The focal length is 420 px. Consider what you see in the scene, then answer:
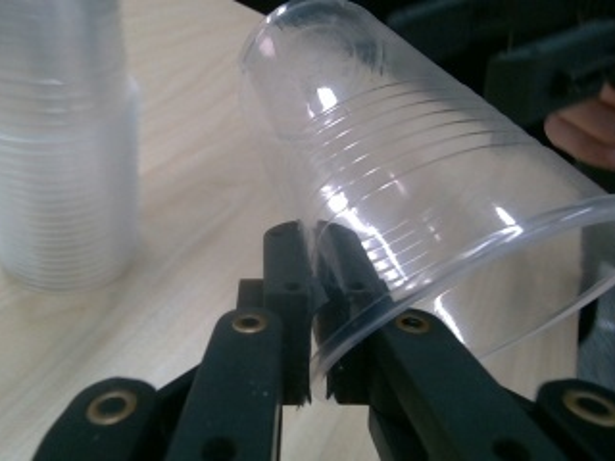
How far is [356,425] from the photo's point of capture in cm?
19.9

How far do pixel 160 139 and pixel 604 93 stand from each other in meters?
0.260

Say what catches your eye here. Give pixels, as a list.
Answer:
- single clear plastic cup [435, 162]

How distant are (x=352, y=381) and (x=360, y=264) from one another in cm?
2.3

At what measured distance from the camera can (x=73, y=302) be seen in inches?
7.67

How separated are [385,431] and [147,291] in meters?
0.169

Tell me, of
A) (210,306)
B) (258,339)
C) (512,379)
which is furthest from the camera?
(512,379)

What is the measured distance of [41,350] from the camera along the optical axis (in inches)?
6.89

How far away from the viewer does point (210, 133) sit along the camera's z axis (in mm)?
323

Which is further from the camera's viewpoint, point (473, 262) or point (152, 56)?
point (152, 56)

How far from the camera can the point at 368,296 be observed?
0.079m

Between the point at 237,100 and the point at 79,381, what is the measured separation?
270 millimetres

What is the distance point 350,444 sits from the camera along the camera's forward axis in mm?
192

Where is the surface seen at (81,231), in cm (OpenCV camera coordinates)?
(-10.0, 0.0, 17.5)

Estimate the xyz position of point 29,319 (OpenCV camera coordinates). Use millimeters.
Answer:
(-130, 42, 182)

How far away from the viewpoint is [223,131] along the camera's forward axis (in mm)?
331

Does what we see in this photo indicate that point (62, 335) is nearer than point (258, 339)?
No

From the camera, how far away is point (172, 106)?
1.095 feet
